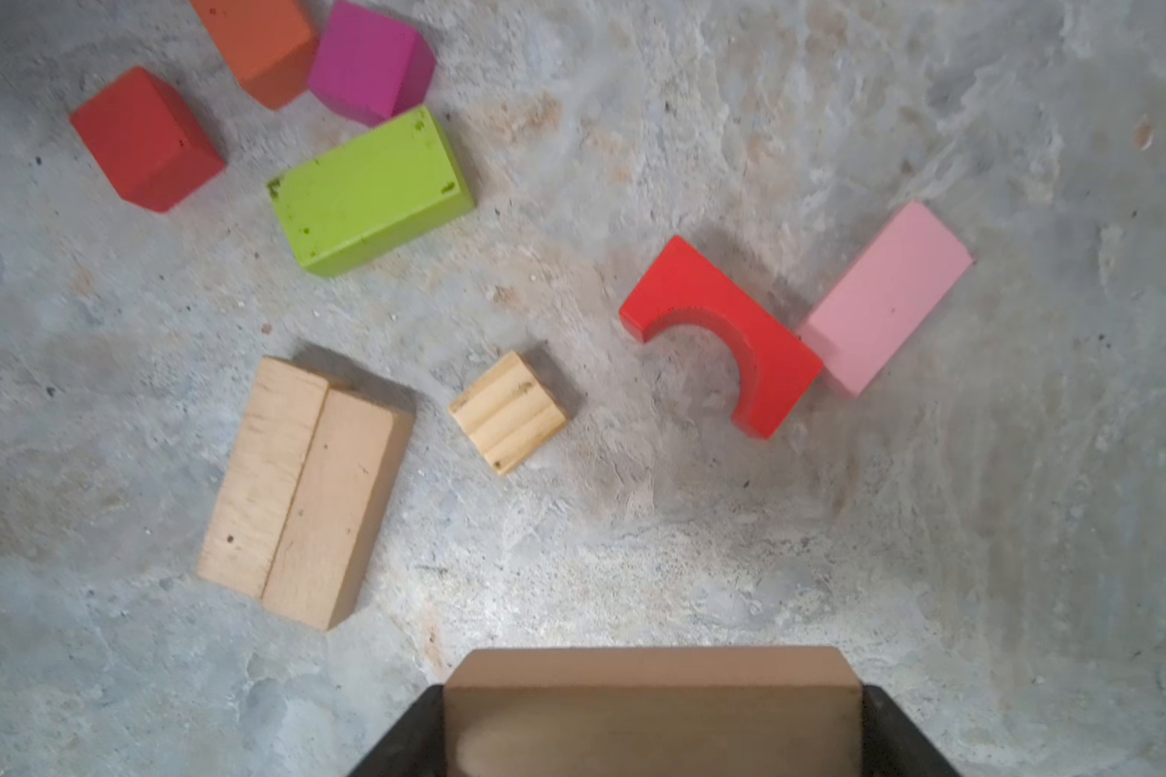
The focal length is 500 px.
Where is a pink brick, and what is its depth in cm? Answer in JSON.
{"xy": [910, 266], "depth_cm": 17.0}
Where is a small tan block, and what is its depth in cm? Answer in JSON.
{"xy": [508, 415], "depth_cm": 17.1}
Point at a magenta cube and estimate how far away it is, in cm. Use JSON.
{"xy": [374, 65], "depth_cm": 16.7}
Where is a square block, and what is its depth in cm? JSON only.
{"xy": [136, 123], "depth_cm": 16.7}
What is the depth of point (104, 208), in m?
0.182
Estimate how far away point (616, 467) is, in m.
0.186
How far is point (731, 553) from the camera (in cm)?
18.7
